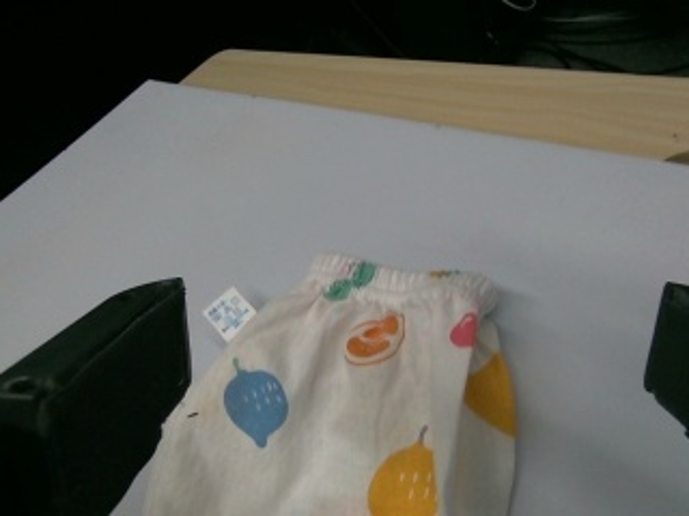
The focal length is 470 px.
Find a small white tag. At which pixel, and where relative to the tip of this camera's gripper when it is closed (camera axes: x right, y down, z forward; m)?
(229, 312), offset (-0.075, 0.022, 0.139)

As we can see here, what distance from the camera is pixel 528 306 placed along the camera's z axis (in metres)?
0.200

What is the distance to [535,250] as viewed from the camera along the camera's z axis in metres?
0.216

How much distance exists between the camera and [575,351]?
18.0 cm

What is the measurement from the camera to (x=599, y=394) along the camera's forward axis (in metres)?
0.166

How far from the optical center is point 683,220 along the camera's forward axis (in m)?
0.196

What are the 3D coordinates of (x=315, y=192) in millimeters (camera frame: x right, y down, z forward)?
(-19, -43, 308)

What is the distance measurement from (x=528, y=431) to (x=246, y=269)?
0.182 m

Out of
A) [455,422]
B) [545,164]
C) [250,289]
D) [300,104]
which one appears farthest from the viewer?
[300,104]

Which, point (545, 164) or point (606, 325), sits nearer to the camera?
point (606, 325)

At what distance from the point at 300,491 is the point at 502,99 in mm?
286

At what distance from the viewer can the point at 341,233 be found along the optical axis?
274 millimetres

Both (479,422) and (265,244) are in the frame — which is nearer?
(479,422)

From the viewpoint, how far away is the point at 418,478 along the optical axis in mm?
161

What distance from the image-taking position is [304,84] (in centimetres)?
45.9

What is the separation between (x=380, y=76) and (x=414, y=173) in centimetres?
17.5

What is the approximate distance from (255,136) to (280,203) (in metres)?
0.098

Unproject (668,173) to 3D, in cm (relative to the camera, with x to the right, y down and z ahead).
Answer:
(15.5, -4.1, 21.4)
